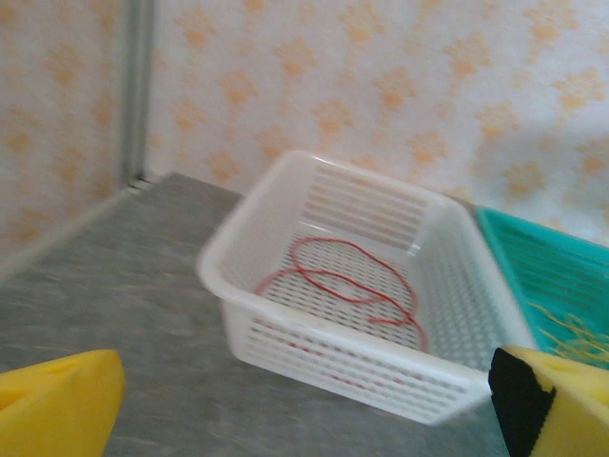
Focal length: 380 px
In terms of distance to the camera, which is greater: the spot at pixel (586,147) or the spot at pixel (153,131)?
the spot at pixel (153,131)
Is it the case that the spot at pixel (547,93) is closer to the camera than the spot at pixel (507,291)? Reply YES or NO.
NO
Range to the spot at pixel (506,72)?
47.1 centimeters
the spot at pixel (181,46) vs the spot at pixel (36,250), which is further away
the spot at pixel (181,46)
Calculate the distance from the spot at pixel (506,72) to the spot at pixel (153,131).
51.3 centimeters
